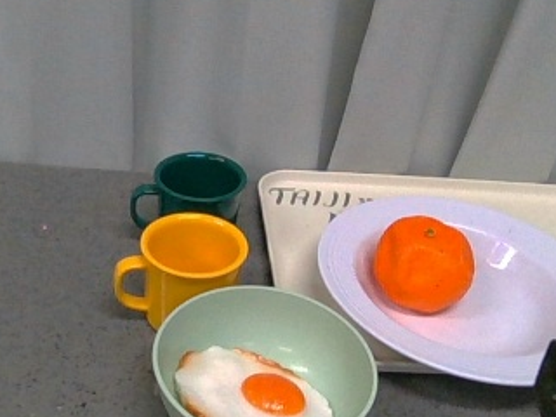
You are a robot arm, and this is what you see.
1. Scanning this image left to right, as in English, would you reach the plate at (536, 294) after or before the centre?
after
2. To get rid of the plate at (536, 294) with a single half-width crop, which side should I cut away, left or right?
right
